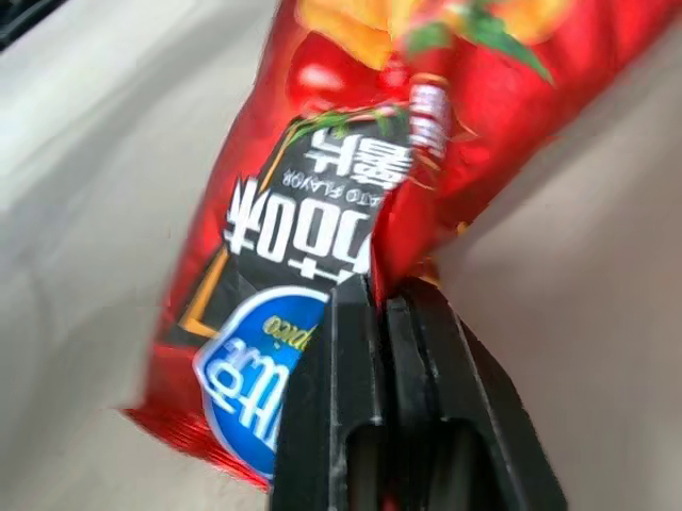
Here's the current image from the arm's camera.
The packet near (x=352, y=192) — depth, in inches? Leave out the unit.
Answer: 4.2
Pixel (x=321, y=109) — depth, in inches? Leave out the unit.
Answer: 4.9
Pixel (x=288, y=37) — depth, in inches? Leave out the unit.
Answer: 5.5
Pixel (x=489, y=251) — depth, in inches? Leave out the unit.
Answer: 5.0
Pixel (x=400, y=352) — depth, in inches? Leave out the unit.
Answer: 2.6
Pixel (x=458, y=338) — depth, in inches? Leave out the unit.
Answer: 2.6
